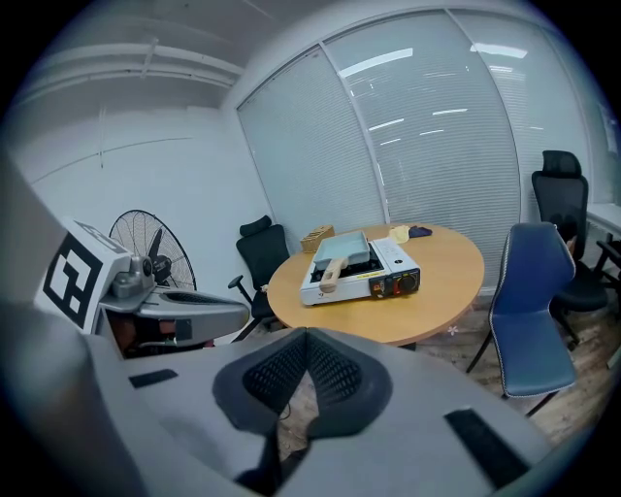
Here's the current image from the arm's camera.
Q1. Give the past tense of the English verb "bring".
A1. Brought

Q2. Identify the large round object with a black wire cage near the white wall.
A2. It is a large electric fan.

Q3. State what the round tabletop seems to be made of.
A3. The round tabletop seems to be made of wood or a wood-look material.

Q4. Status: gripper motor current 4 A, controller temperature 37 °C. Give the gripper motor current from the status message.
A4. The gripper motor current is 4 A.

Q5. farther from camera: the stove at (361, 276) than the spot at pixel (375, 120)? Yes or no?
A5. No.

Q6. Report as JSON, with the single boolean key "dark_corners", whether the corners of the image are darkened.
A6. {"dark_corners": true}

Q7. how far between the stove at (361, 276) and the pan at (346, 248)
Use centimeters.
A7. 14.4 centimetres.

